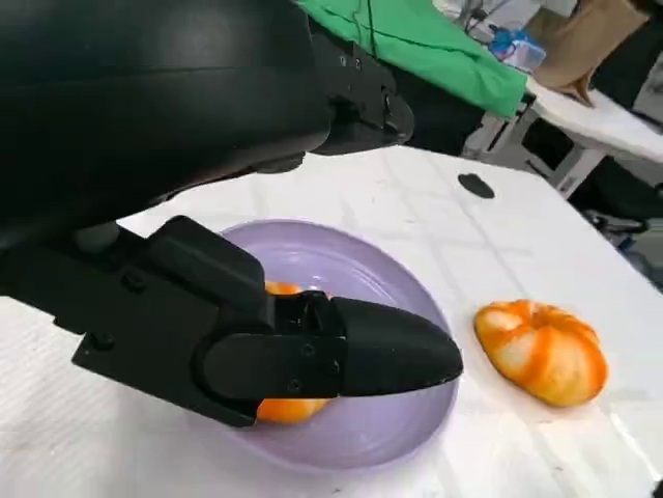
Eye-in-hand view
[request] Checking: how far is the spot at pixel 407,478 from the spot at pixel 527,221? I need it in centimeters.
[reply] 42.8 cm.
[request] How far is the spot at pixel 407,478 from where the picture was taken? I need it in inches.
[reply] 9.2 in.
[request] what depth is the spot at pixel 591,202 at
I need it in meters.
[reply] 1.466 m.
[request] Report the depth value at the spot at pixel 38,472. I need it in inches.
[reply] 7.1 in.
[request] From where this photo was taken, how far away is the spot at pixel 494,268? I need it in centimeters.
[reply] 43.8 cm.
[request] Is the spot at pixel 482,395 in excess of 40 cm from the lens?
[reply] No.
